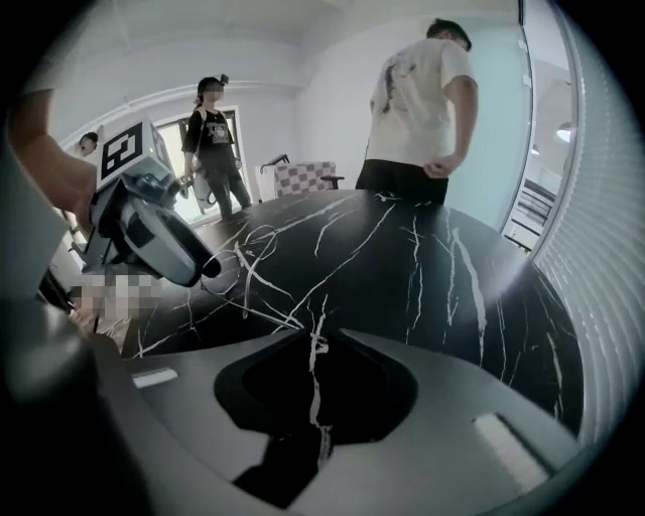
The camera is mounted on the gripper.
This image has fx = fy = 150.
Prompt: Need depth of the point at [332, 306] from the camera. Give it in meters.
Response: 0.15 m

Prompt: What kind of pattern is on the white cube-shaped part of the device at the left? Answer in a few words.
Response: A black and white square marker

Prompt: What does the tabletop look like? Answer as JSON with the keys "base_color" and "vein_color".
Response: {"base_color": "black", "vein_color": "white"}

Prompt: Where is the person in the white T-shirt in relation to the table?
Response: The person in the white T-shirt is standing next to the table, on its far side.

